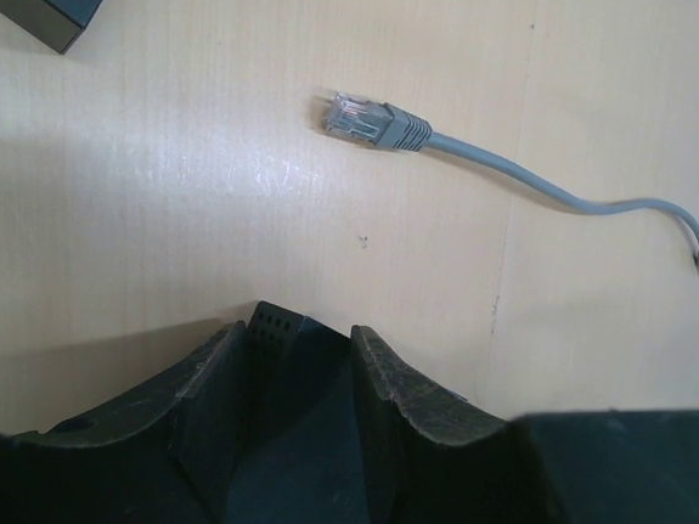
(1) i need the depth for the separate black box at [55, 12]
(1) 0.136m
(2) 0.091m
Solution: (2)
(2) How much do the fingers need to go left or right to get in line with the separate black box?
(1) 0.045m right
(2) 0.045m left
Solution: (2)
